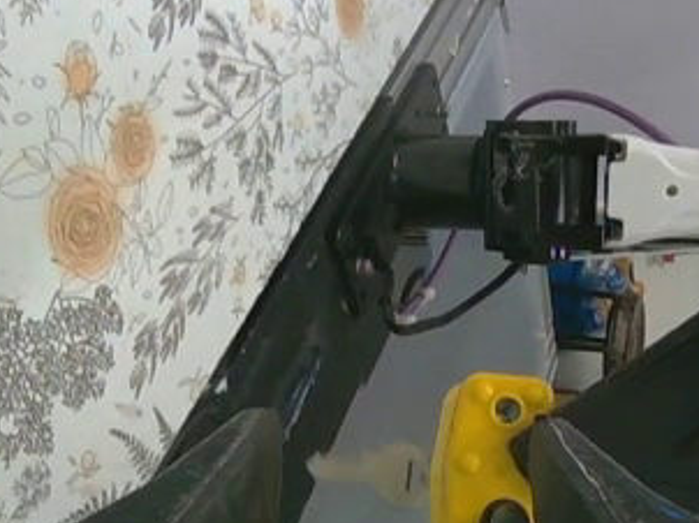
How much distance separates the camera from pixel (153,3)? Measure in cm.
38.1 centimetres
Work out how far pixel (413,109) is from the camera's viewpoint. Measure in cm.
63.3 centimetres
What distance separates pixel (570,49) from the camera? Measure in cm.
82.6 centimetres
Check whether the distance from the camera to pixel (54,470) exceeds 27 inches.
No
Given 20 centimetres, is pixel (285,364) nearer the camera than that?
No
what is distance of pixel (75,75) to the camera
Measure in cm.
34.1 centimetres
